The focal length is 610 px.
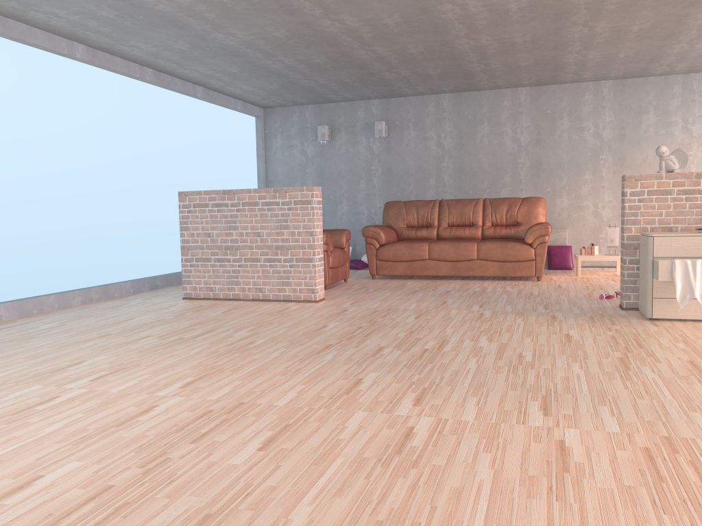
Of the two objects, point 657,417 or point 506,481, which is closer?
point 506,481

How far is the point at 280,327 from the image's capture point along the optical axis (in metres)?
4.38

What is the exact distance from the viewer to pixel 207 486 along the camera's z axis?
1820 mm

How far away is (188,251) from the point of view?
591 cm

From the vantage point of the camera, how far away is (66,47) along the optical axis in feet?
18.4

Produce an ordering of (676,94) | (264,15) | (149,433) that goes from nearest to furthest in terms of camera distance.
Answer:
1. (149,433)
2. (264,15)
3. (676,94)

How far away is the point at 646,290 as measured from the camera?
4.31 metres

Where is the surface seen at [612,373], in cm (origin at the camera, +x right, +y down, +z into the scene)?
(127, 54, 296)

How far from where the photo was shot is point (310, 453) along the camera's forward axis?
2057 mm

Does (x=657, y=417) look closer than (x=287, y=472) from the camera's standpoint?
No

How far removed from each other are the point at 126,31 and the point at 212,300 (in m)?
2.55

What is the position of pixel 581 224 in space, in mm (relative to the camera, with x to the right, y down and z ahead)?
(3121, -524, 8224)

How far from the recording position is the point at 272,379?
118 inches

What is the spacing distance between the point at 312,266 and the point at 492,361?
2594 millimetres

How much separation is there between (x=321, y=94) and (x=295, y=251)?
369 cm

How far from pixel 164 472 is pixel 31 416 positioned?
0.93 m

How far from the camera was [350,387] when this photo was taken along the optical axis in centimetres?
282

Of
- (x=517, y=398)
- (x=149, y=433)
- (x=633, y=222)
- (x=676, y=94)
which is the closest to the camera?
(x=149, y=433)

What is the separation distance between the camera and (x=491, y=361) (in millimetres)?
3250

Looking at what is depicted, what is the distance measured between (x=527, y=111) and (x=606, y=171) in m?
1.32

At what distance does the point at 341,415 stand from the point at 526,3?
13.0ft

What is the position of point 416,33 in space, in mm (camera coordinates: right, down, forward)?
(613, -2148, 5695)
